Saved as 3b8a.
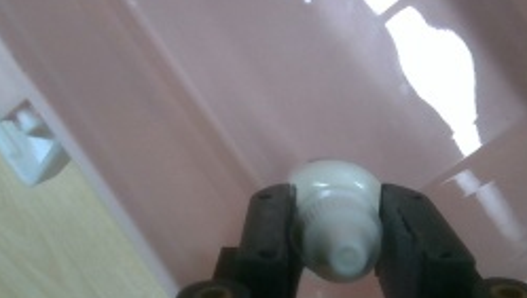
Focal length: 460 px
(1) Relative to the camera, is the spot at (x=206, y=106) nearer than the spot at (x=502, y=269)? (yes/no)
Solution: No
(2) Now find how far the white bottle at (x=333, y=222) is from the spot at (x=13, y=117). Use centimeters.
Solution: 7.1
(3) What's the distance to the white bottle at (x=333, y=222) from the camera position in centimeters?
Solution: 9.2
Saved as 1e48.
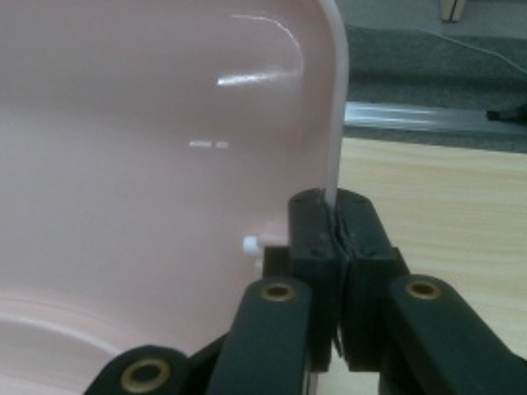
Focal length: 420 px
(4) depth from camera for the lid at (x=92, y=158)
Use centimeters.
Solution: 18.4
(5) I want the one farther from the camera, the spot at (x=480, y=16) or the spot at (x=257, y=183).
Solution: spot at (x=480, y=16)
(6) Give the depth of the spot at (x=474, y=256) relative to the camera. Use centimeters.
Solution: 30.4
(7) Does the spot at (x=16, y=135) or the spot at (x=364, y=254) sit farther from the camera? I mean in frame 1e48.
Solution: spot at (x=16, y=135)
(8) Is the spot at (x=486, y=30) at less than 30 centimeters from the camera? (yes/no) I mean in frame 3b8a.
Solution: Yes
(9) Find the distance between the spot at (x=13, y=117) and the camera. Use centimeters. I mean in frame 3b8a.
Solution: 10.1
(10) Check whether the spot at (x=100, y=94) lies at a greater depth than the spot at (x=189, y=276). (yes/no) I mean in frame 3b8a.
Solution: Yes
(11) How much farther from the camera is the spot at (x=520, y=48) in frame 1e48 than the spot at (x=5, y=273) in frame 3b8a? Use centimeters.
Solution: 104.4
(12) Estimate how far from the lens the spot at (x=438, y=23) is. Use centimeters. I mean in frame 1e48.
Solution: 139.8
